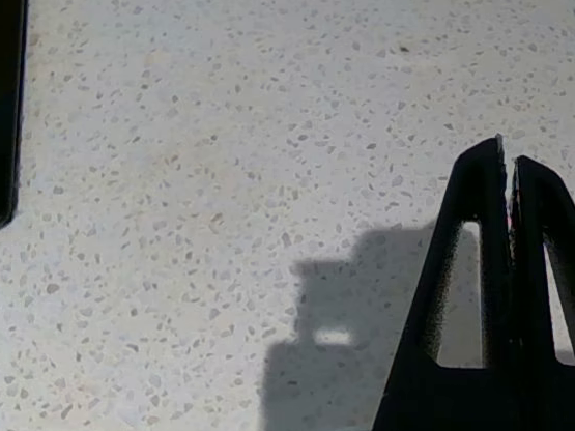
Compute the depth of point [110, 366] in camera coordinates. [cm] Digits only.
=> 27.8
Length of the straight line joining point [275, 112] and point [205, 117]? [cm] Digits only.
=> 3.1
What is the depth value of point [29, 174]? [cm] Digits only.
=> 31.9
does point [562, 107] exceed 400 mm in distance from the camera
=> no
